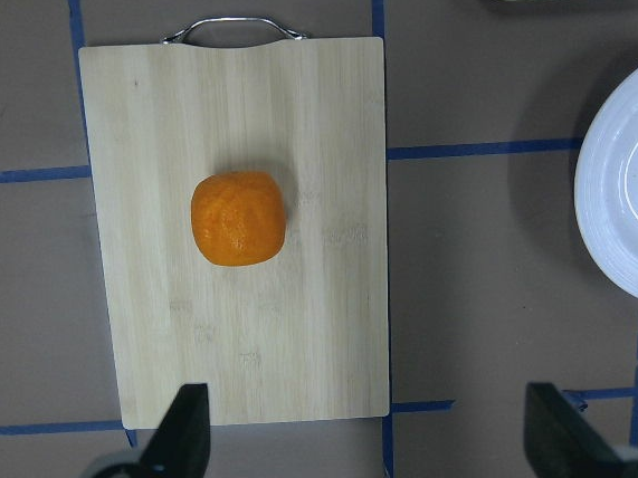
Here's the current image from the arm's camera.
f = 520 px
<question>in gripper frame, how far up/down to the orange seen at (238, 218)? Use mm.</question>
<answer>up: 30</answer>
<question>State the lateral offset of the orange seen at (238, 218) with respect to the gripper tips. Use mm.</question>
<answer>left: 73</answer>
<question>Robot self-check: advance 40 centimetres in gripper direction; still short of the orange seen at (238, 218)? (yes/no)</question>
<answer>No</answer>
